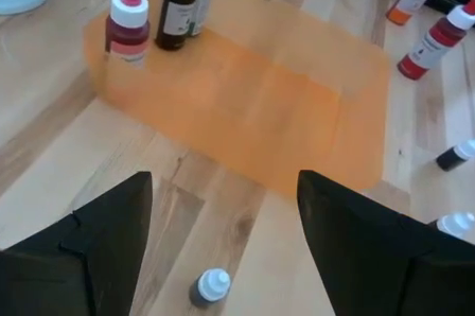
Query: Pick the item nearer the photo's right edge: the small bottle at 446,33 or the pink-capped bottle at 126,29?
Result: the small bottle
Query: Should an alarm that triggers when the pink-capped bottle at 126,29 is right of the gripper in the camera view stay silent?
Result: yes
